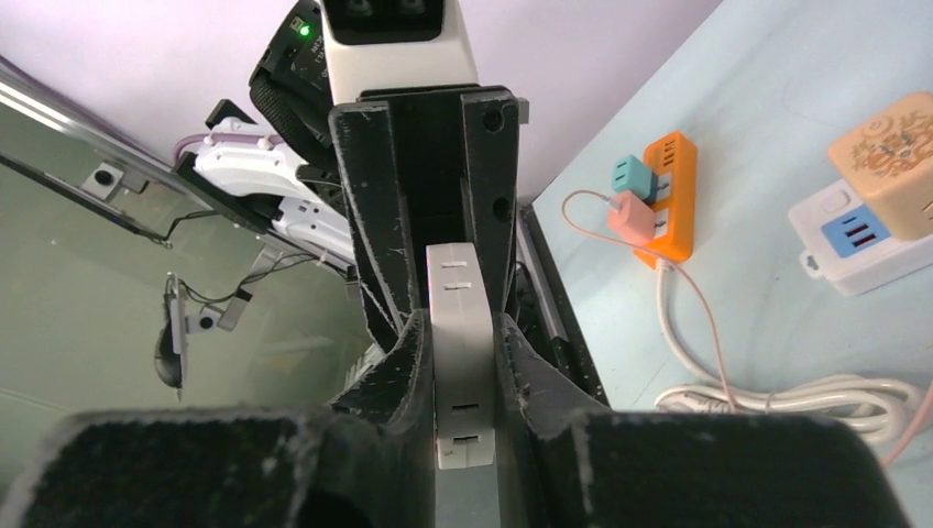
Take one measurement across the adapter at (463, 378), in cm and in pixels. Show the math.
Physical span ≈ 7.0 cm
Edges: (456, 243), (469, 467)
Apparent span = sqrt((469 - 456)^2 + (467 - 243)^2) = 224 px
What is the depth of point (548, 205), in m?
0.75
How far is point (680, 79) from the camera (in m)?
0.63
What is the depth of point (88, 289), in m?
0.96
